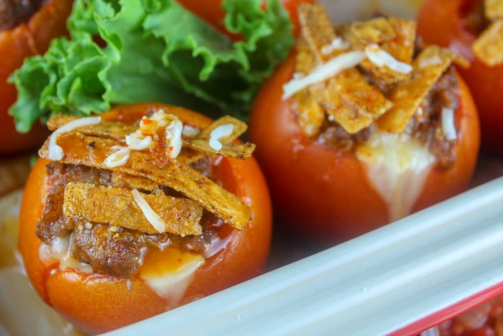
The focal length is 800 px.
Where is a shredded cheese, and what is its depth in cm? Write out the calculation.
Pixel: (323, 72)
Endpoints: (283, 92), (363, 53)
Size in the image = √((363 − 283)² + (92 − 53)²) = 89 px
Real size ≈ 2.7 cm
Distance from the camera = focal length × real size / size in the image = 800 × 2.7 / 89 = 24.3 cm
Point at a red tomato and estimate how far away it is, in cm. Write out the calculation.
Pixel: (334, 173)
Endpoints: (257, 159), (466, 185)
Size in the image = √((466 − 257)² + (185 − 159)²) = 211 px
Real size ≈ 6.5 cm
Distance from the camera = focal length × real size / size in the image = 800 × 6.5 / 211 = 24.6 cm
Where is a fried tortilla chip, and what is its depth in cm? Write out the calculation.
Pixel: (154, 173)
Endpoints: (46, 140), (250, 211)
Size in the image = √((250 − 46)² + (211 − 140)²) = 216 px
Real size ≈ 5.6 cm
Distance from the camera = focal length × real size / size in the image = 800 × 5.6 / 216 = 20.7 cm
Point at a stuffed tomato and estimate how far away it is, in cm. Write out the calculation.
Pixel: (362, 127)
Endpoints: (269, 188), (462, 61)
Size in the image = √((462 − 269)² + (188 − 61)²) = 231 px
Real size ≈ 6.9 cm
Distance from the camera = focal length × real size / size in the image = 800 × 6.9 / 231 = 23.9 cm
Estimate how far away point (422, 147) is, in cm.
23.6
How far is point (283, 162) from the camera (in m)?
0.248
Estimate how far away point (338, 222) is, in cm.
25.0
